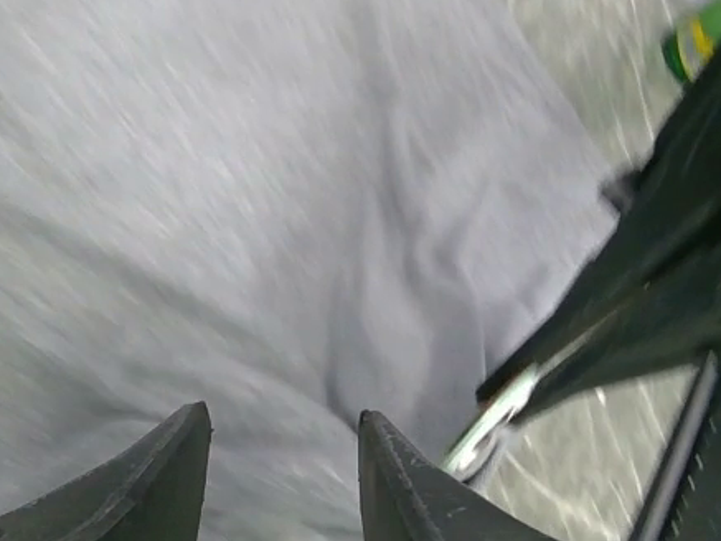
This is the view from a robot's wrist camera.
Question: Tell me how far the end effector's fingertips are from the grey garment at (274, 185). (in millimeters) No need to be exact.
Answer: Something like 219 mm.

